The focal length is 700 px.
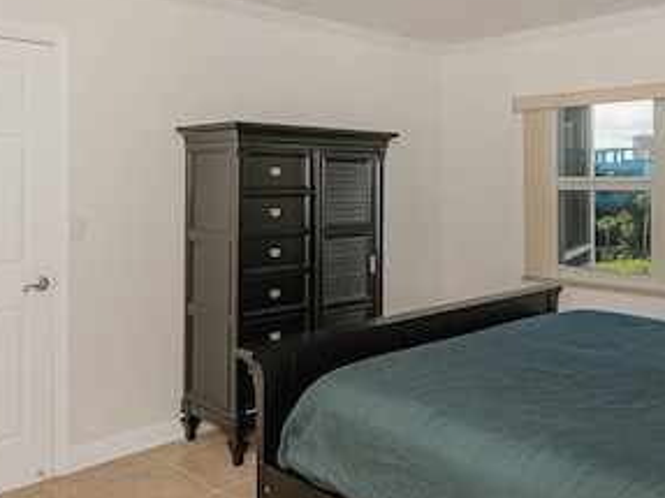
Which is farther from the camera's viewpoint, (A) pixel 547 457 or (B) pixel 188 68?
(B) pixel 188 68

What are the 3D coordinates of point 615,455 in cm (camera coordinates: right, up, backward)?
(73, -53, -185)

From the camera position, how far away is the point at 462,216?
207 inches

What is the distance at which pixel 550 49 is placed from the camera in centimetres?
462

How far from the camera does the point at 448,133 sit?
5.32 m

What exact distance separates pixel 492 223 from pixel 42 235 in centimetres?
305

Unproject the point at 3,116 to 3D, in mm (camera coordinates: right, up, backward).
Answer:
(-1541, 626, -3237)

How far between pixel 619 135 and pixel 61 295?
349 centimetres

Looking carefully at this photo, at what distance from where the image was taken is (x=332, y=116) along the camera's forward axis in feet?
15.1

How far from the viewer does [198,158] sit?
3832 millimetres

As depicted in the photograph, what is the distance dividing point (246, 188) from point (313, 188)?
474 mm

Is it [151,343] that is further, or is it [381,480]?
[151,343]

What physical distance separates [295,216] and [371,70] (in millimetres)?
1513

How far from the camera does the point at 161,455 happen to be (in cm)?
377

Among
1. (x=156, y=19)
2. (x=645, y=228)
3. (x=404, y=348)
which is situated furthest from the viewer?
(x=645, y=228)

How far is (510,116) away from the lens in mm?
4880

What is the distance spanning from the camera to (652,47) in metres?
4.12

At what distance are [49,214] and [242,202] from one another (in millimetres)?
938

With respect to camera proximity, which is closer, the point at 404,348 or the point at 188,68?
the point at 404,348

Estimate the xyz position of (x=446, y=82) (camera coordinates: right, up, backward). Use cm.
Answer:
(88, 130, -531)

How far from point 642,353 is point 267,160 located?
2017mm

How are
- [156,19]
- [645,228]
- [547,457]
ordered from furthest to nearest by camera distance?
[645,228], [156,19], [547,457]

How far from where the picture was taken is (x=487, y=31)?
185 inches
